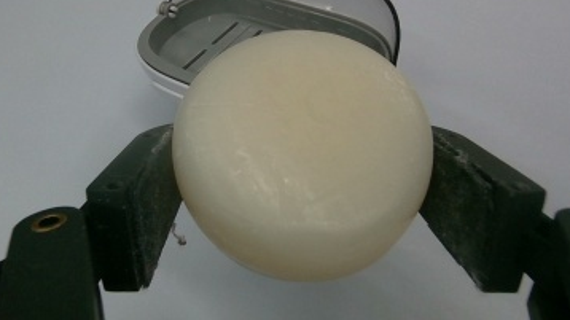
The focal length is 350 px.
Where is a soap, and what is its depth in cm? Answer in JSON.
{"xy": [303, 139], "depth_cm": 7.7}
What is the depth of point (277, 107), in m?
0.081
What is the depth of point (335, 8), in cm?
16.9
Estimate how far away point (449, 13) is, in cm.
22.1
